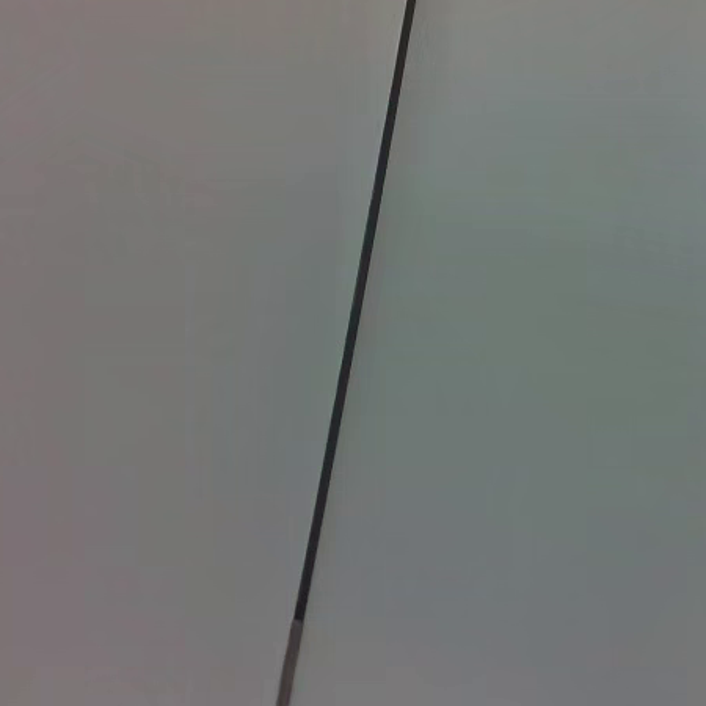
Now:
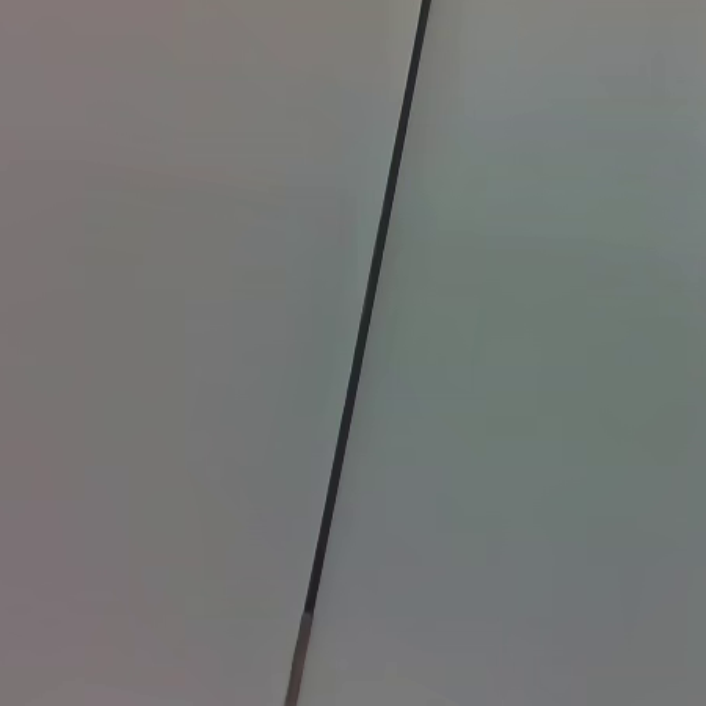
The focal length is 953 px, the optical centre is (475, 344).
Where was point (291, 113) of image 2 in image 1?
[273, 87]
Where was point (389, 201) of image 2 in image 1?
[380, 181]
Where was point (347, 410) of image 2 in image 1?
[338, 403]
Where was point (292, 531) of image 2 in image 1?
[281, 533]
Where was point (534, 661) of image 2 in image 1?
[541, 667]
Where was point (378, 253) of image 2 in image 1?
[369, 236]
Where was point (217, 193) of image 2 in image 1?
[195, 173]
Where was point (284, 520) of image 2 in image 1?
[273, 521]
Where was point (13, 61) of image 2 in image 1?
out of view
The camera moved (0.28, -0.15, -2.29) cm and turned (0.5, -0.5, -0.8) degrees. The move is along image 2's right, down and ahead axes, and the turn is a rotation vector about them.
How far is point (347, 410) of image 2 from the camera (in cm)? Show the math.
Match in image 1: (338, 403)
Lens distortion: small
Corrected for the turn = (338, 403) rotated by (-0.5, 0.5, 0.8) degrees = (346, 409)
Parallax in x = 346 - 347 = -1 px, too small to triangulate
Estimated depth ≈ 38.5 cm
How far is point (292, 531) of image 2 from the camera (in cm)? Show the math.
Match in image 1: (281, 533)
Lens distortion: small
Corrected for the turn = (281, 533) rotated by (-0.5, 0.5, 0.8) degrees = (287, 539)
Parallax in y = 539 - 531 = 8 px, too small to triangulate
Estimated depth ≈ 37.1 cm
